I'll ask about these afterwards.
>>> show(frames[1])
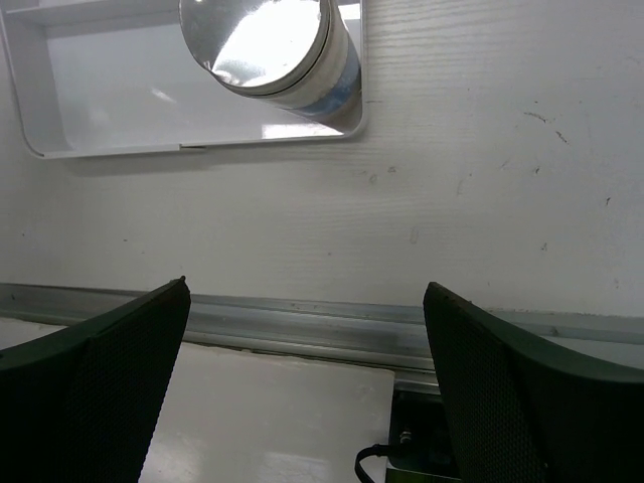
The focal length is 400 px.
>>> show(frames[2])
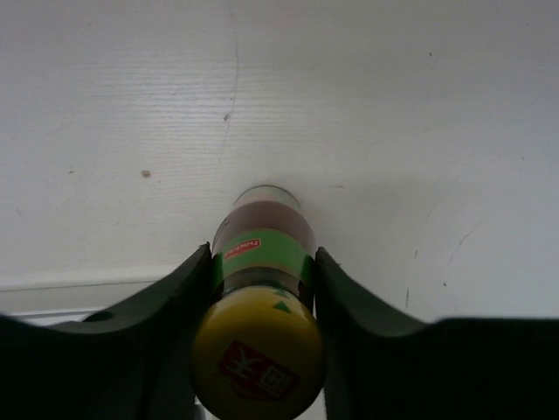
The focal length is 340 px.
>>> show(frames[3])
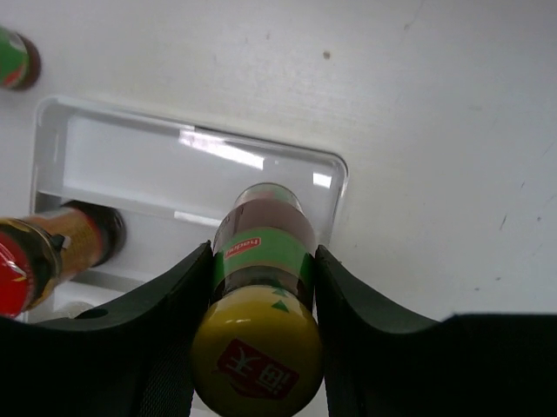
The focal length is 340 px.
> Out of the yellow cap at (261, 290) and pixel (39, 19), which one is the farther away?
pixel (39, 19)
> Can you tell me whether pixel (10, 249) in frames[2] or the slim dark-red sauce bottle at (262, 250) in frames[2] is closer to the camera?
slim dark-red sauce bottle at (262, 250) in frames[2]
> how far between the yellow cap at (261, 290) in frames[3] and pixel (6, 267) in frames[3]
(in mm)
192
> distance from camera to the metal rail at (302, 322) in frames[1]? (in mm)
339
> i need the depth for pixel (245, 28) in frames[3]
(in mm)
306
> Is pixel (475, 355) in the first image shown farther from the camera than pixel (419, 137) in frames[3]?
no
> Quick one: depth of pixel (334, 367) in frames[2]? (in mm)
84
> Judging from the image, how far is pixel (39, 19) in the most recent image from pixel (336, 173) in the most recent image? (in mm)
311
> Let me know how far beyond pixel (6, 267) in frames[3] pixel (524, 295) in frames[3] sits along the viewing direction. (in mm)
132
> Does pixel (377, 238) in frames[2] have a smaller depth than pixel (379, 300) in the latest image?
no
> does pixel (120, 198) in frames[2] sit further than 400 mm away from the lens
no
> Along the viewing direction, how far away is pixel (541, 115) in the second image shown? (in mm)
256
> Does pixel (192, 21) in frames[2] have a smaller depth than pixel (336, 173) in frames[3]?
yes
